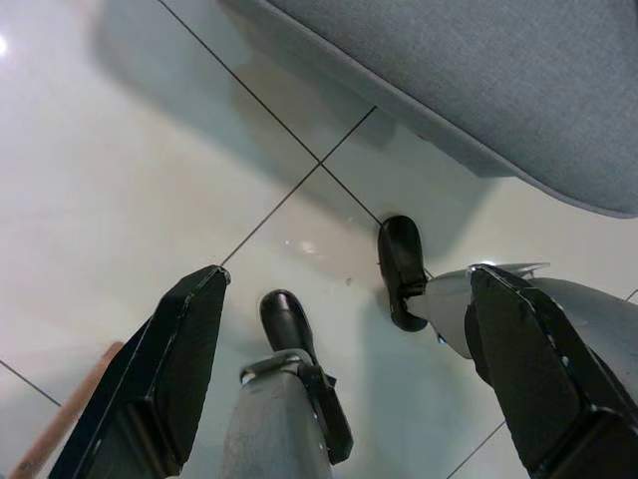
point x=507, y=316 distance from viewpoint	9.4 cm
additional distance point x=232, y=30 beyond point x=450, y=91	34.4 cm
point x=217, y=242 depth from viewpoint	65.1 cm
